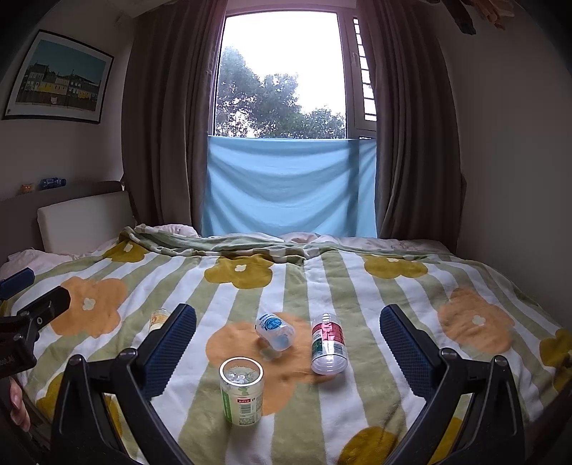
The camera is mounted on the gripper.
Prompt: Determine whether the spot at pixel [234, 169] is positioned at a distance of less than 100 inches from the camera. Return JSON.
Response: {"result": true}

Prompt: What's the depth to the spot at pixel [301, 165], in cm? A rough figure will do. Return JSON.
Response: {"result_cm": 126}

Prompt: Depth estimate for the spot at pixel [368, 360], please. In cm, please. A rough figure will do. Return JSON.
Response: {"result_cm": 37}

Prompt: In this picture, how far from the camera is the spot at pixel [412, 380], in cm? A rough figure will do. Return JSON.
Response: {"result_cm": 7}

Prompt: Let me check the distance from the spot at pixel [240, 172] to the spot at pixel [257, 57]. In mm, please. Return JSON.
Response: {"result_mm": 861}

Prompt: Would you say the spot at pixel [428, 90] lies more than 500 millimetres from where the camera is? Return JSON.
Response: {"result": true}

